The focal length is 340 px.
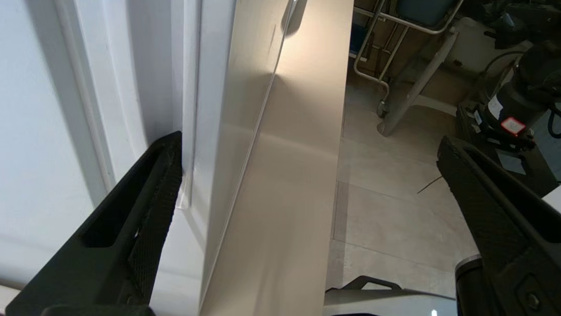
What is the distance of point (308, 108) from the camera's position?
1.636 feet

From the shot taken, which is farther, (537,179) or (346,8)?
(346,8)

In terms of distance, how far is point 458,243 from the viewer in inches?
65.50

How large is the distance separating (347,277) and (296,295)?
1152 millimetres

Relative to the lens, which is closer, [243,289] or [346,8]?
[243,289]

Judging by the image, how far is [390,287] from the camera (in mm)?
1212

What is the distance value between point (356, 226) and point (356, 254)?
0.467 feet

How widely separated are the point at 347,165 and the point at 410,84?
70.6 centimetres

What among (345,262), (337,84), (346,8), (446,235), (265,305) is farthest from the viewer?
(446,235)

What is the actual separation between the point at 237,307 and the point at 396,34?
201.5 cm

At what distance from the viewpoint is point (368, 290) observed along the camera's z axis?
1.152m

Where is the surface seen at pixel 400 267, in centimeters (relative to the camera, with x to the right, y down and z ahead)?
(53.2, 48.5, 147.8)

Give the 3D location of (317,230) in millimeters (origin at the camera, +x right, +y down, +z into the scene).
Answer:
(40, 77, 356)

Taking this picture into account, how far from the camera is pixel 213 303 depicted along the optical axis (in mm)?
287

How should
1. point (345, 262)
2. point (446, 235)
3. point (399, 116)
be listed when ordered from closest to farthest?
point (345, 262), point (446, 235), point (399, 116)

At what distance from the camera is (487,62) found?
180.4cm

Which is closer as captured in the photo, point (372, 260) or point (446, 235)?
point (372, 260)

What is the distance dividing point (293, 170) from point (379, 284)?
1001 millimetres

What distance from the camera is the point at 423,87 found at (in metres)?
1.887

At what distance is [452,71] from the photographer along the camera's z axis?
1893mm

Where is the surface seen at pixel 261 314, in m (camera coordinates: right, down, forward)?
(-0.017, 0.135, 0.288)

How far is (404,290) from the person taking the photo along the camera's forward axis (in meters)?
1.178

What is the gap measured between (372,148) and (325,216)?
1642 mm
